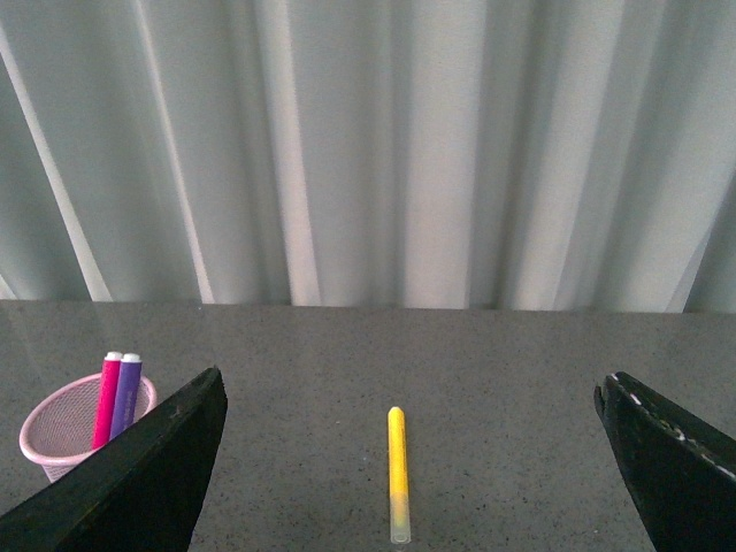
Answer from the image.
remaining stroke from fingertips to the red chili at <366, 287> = no red chili in view
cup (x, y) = <76, 431>
